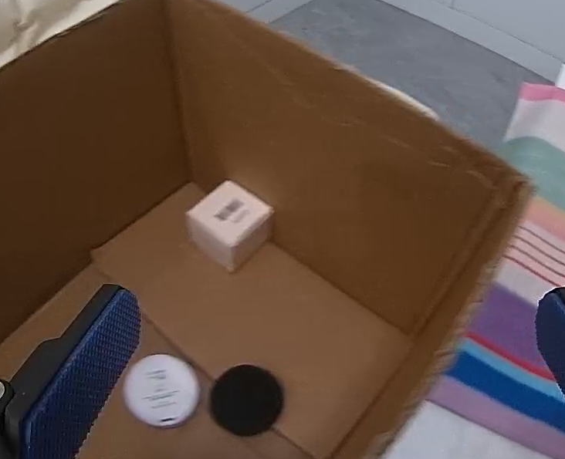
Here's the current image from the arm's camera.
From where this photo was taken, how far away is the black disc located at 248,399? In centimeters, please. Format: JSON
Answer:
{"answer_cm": 33.2}
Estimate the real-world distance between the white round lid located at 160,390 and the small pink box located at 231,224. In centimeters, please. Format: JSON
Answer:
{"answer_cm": 14.3}
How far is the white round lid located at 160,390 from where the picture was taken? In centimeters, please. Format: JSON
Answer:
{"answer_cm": 32.9}
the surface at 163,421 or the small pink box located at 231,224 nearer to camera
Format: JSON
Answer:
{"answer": "surface at 163,421"}
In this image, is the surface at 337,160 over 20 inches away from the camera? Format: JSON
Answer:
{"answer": false}
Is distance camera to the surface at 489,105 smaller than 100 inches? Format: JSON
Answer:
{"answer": true}
